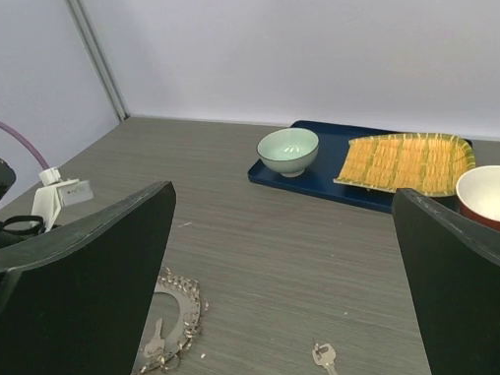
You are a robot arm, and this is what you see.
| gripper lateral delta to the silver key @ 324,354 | Right by 1.7 inches |
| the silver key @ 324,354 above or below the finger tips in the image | Below |
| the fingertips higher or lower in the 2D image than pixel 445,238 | Higher |
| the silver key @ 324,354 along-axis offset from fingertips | 0.5 inches |
